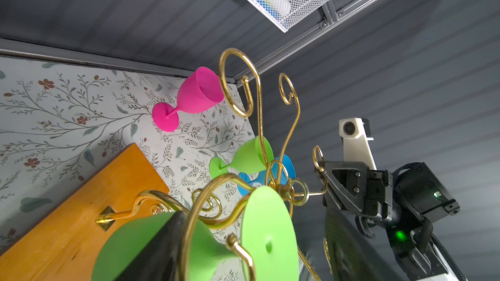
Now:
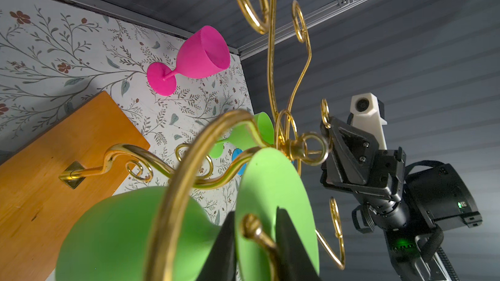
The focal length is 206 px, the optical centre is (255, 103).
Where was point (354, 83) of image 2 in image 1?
[345, 96]
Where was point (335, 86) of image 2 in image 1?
[327, 101]
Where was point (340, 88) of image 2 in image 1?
[332, 102]
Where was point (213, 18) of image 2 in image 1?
[208, 55]
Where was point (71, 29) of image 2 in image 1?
[86, 86]
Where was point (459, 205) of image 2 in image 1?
[435, 195]
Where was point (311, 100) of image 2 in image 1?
[307, 117]
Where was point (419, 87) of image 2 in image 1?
[405, 92]
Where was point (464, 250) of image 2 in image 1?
[478, 248]
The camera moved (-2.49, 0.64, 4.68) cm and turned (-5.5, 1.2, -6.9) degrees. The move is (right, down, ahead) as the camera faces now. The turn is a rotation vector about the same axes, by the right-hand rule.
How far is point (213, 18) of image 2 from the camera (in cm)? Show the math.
Same point in image 1: (208, 55)
Lens distortion: small, but non-square pixels can throw off triangulation
Estimated depth: about 60.3 cm
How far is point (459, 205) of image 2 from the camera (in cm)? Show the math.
Same point in image 1: (435, 195)
Lens distortion: small, but non-square pixels can throw off triangulation
Estimated depth: about 26.1 cm
